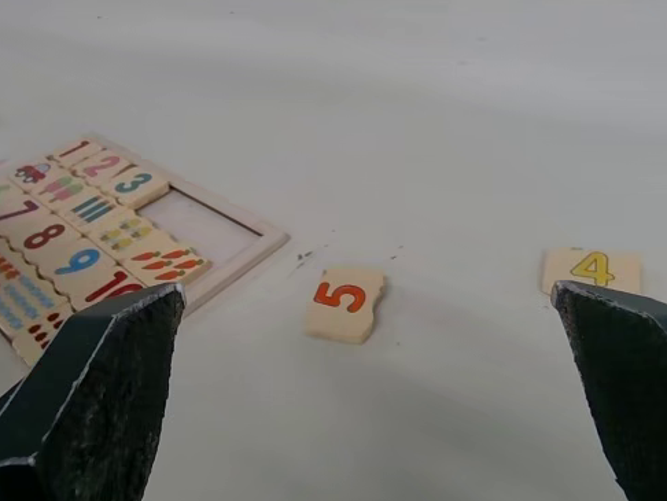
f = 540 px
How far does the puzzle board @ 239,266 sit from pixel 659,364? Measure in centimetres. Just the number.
19.0
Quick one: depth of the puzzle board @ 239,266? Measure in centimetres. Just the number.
24.2
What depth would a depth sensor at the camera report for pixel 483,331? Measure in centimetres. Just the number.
19.8
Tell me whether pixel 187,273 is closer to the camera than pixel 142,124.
yep
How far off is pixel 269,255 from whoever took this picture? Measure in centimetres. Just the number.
24.5
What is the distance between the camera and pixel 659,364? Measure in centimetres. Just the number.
7.4
